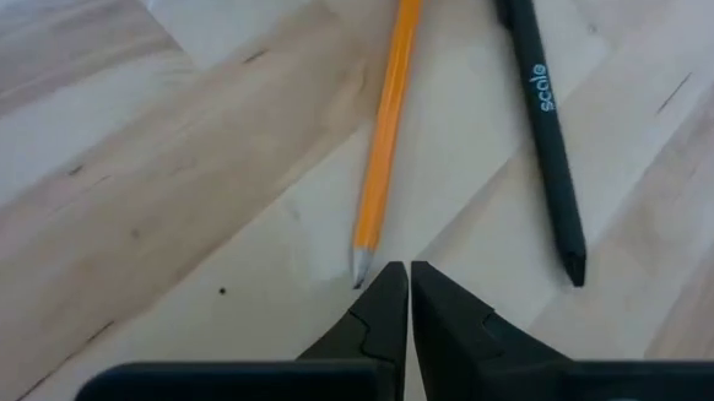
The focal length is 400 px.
### How far from the camera would you say the surface at (681,110) is? [centimetres] A rough figure will do. Return JSON.
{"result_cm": 18}

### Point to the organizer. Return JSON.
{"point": null}

### More than 6 cm between the camera and the pen? Return JSON.
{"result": true}

